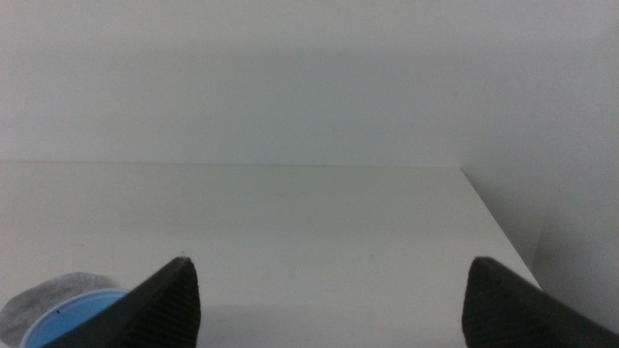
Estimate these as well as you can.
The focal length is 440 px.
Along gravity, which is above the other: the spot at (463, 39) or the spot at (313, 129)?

the spot at (463, 39)

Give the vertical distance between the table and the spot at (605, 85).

14.3 cm

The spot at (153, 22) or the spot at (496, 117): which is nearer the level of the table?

the spot at (496, 117)

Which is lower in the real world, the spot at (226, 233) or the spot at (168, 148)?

the spot at (226, 233)

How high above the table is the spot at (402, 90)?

12.5 cm

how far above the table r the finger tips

18.8 cm

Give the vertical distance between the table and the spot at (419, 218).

0.0 cm

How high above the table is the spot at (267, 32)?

20.0 cm

